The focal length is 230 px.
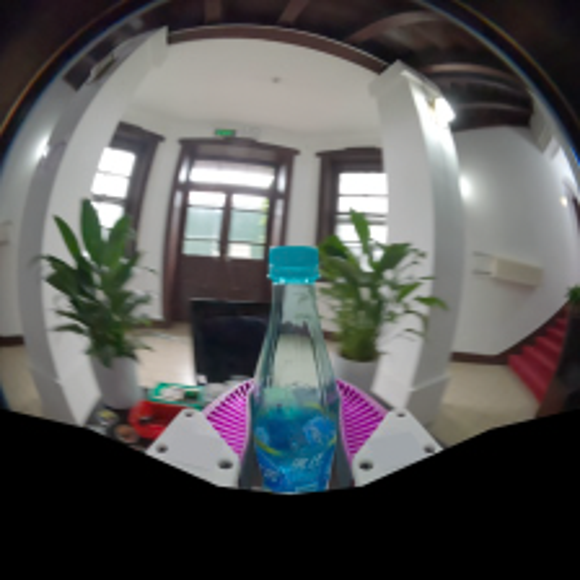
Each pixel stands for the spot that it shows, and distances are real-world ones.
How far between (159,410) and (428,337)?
4.097 ft

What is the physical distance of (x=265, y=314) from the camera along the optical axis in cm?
111.2

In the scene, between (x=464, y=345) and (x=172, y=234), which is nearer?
(x=464, y=345)

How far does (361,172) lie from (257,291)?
2.600 m

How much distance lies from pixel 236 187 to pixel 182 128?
1.488 meters

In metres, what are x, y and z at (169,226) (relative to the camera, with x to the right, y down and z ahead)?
(-1.770, -0.903, 2.860)

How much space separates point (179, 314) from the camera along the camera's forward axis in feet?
11.105

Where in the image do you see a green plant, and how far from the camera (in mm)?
(99, 280), 378 mm

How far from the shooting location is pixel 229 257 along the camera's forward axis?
352.6 centimetres

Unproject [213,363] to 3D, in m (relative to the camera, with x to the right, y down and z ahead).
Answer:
(-0.345, 0.333, 0.925)

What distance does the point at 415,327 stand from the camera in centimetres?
109.7

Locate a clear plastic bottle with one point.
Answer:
(291, 389)

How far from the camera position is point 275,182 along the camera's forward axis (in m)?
3.506

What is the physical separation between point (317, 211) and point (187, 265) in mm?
2243

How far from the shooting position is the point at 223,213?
11.208ft

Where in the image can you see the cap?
[293,262]

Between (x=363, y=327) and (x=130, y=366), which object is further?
(x=363, y=327)

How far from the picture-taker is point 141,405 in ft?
1.264

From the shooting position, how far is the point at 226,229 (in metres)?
3.470

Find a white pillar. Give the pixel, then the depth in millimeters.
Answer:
(415, 208), 1103 millimeters

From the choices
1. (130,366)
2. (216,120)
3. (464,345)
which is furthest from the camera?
(216,120)

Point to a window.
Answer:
(112,187)

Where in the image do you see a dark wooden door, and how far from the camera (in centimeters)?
[229,208], 342.6 centimeters
